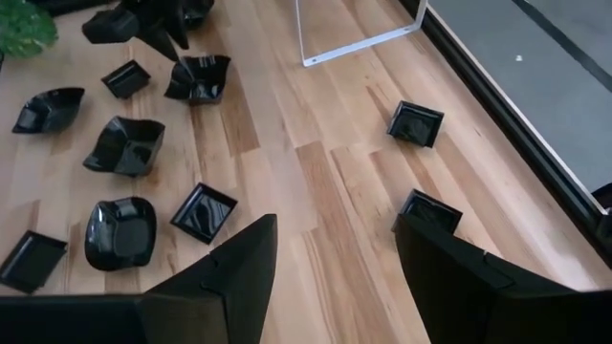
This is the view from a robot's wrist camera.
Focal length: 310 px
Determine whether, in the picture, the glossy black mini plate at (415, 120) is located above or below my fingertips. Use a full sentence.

The glossy black mini plate at (415, 120) appears above the fingertips in the picture.

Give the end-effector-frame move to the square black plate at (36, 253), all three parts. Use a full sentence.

The move that takes the tool tip to the square black plate at (36, 253), in its own frame, is 34.5 cm to the left, 16.8 cm down and 21.6 cm forward.

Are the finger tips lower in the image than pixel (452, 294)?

No.

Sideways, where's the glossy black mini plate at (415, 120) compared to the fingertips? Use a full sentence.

For the fingers to line up with the glossy black mini plate at (415, 120), the hand should shift 13.1 cm to the right.

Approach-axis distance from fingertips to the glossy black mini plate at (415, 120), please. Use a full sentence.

The approach depth from the fingertips to the glossy black mini plate at (415, 120) is about 32.8 cm.

